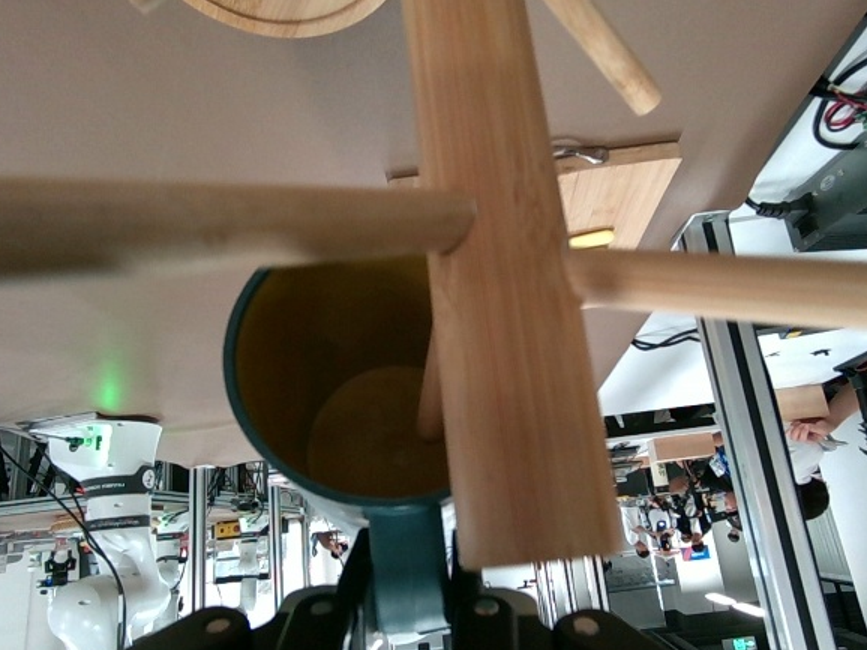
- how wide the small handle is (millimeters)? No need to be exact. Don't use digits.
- Sixteen millimetres
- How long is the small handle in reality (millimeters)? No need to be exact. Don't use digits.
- Twenty-nine millimetres
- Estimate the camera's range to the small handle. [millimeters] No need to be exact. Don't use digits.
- One hundred thirty millimetres
